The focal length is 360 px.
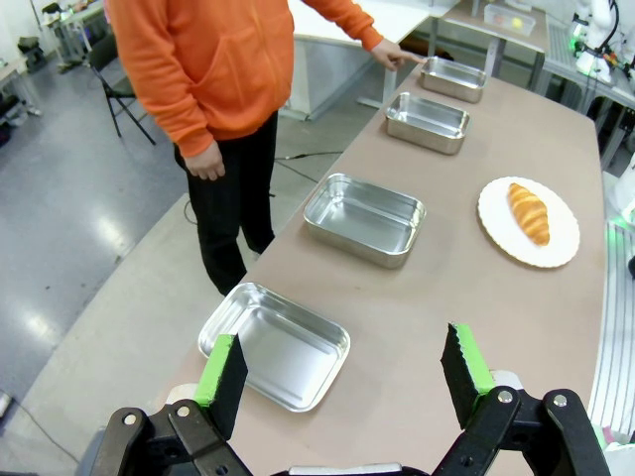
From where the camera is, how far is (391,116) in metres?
0.792

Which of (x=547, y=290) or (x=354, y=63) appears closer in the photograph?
(x=547, y=290)

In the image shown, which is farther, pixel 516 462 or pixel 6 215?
pixel 6 215

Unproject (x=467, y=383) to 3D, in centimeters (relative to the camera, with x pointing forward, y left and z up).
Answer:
(10.5, -4.9, -4.6)

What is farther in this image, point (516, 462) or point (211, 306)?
point (211, 306)

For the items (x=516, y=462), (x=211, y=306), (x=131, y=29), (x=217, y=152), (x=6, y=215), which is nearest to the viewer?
(x=516, y=462)

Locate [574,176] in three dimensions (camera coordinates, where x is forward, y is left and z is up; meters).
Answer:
(0.696, -0.616, 0.161)

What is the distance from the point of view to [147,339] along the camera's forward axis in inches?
57.25

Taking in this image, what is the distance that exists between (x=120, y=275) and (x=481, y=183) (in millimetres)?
1687

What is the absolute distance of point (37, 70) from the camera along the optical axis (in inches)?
149.36

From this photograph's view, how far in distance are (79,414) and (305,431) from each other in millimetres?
1414

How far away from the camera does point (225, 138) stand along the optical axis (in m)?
0.807

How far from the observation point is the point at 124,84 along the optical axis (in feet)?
6.700

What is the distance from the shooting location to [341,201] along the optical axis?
64.1cm

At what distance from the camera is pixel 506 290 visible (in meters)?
0.537

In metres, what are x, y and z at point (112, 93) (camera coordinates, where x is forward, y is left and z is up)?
(2.018, 1.386, 1.014)

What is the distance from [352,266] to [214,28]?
0.498 meters

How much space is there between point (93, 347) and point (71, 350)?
5.51 inches

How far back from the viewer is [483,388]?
0.318ft

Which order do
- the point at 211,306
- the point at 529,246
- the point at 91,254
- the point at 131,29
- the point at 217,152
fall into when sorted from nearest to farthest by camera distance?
1. the point at 131,29
2. the point at 529,246
3. the point at 217,152
4. the point at 211,306
5. the point at 91,254

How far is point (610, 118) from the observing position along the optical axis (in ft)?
5.358

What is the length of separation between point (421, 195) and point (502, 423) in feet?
2.055

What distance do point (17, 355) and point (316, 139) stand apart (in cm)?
218.3
